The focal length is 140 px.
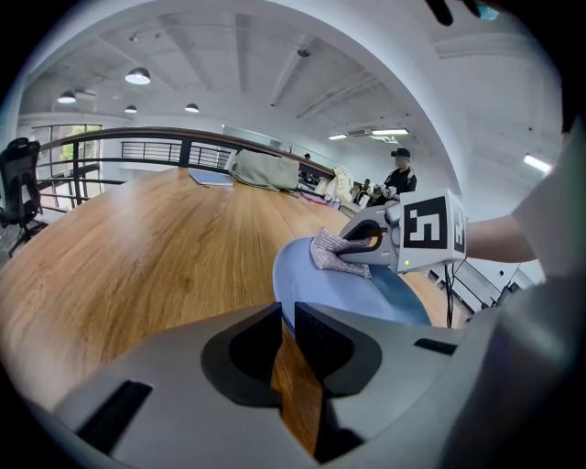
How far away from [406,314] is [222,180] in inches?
27.84

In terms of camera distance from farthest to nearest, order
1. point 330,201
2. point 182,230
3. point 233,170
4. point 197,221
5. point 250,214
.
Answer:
point 330,201 → point 233,170 → point 250,214 → point 197,221 → point 182,230

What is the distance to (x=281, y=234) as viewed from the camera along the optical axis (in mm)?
300

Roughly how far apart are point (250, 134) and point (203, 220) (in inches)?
228.64

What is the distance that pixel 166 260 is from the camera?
0.13 metres

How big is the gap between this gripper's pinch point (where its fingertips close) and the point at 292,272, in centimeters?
6.9

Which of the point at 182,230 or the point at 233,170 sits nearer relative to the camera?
the point at 182,230

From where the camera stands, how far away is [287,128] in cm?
446.4

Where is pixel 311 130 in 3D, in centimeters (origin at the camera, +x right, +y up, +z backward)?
(83.1, 411.7, -460.8)

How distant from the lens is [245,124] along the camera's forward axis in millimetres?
4127

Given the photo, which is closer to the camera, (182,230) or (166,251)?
(166,251)

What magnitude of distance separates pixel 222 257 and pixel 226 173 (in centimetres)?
86.3

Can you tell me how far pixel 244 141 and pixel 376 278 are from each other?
37.67 inches

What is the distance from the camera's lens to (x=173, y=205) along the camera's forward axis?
24.7 cm

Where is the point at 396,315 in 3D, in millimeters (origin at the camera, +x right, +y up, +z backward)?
(166, -126, -167)

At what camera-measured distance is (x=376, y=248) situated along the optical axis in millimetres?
188

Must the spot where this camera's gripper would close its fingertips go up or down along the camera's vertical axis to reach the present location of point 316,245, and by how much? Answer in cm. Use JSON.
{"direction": "up", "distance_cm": 3.6}

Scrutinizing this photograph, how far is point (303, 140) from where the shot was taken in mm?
4802

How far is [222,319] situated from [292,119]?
6083 mm

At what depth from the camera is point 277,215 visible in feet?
1.29

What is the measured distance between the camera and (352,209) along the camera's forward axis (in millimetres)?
1233

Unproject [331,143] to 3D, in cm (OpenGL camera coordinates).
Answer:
(172.2, 384.2, -499.5)

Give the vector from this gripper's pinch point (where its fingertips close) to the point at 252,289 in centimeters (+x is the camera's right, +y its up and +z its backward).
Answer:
(-5.2, -0.9, -4.1)

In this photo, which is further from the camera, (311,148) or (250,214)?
(311,148)

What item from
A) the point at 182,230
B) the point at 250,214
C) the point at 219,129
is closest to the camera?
the point at 182,230

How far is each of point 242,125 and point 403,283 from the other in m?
6.05

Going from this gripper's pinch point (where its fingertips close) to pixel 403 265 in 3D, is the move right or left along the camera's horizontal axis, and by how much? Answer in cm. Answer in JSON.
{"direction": "right", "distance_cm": 12.0}
